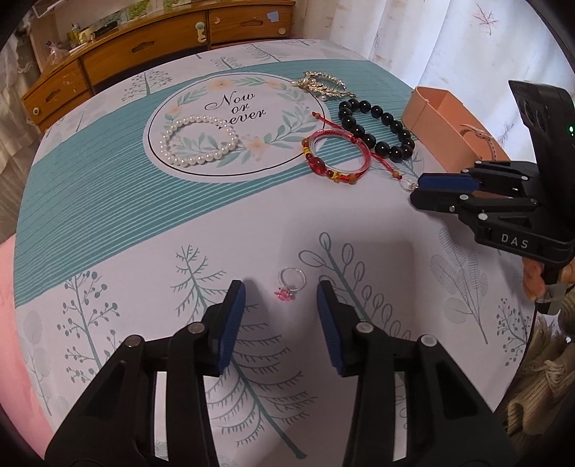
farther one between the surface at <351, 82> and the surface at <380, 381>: the surface at <351, 82>
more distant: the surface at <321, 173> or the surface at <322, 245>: the surface at <321, 173>
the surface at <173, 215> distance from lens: 15 cm
